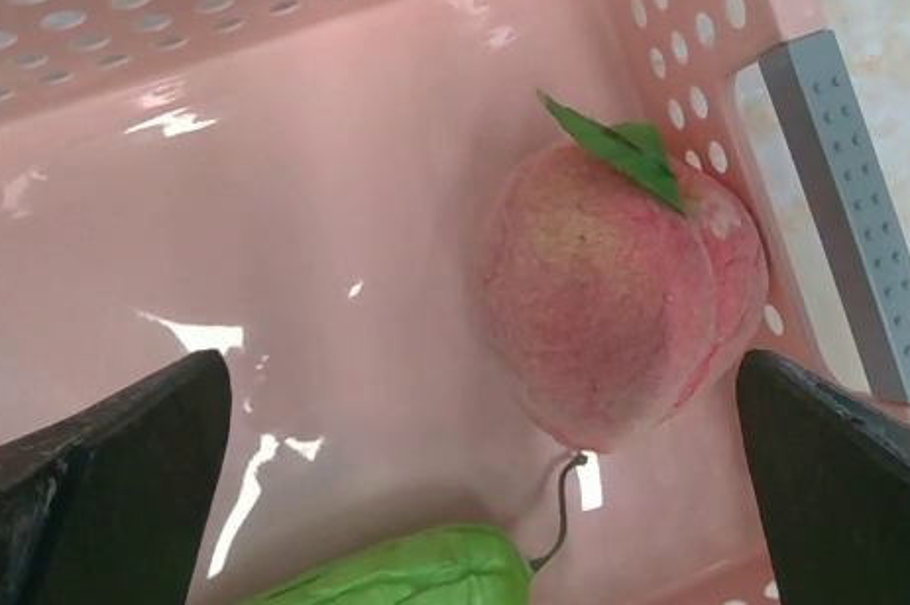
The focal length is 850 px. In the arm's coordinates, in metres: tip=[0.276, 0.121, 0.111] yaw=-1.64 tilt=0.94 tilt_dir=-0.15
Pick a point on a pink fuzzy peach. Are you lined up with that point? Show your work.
Pink fuzzy peach: at (624, 281)
Spot straight below the gripper: (452, 343)
Gap right in the image ≈ 0.031 m
Gap up in the image ≈ 0.016 m
Image right, in the arm's axes = (cos(yaw), sin(yaw)) = (cos(-1.64), sin(-1.64)) = (-0.069, -0.998)
Image up, in the arm's axes = (-sin(yaw), cos(yaw)) = (0.998, -0.069)
Move = gap right × image right + gap up × image up = 0.031 × (-0.069, -0.998) + 0.016 × (0.998, -0.069) = (0.014, -0.032) m
Goal = tip + move = (0.276, 0.121) + (0.014, -0.032) = (0.290, 0.089) m
Distance to move = √(0.014² + (-0.032)²) = 0.035 m
Lined up (within 0.02 m)? 0.035 ≥ 0.02, so no
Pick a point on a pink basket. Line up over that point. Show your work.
Pink basket: at (132, 136)
Spot straight below the gripper: (452, 343)
Gap right in the image ≈ -0.088 m
Gap up in the image ≈ 0.057 m
Image right, in the arm's axes = (cos(yaw), sin(yaw)) = (cos(-1.64), sin(-1.64)) = (-0.069, -0.998)
Image up, in the arm's axes = (-sin(yaw), cos(yaw)) = (0.998, -0.069)
Move = gap right × image right + gap up × image up = -0.088 × (-0.069, -0.998) + 0.057 × (0.998, -0.069) = (0.063, 0.084) m
Goal = tip + move = (0.276, 0.121) + (0.063, 0.084) = (0.339, 0.205) m
Distance to move = √(0.063² + 0.084²) = 0.105 m
Lined up already (within 0.02 m)? 0.105 ≥ 0.02, so no
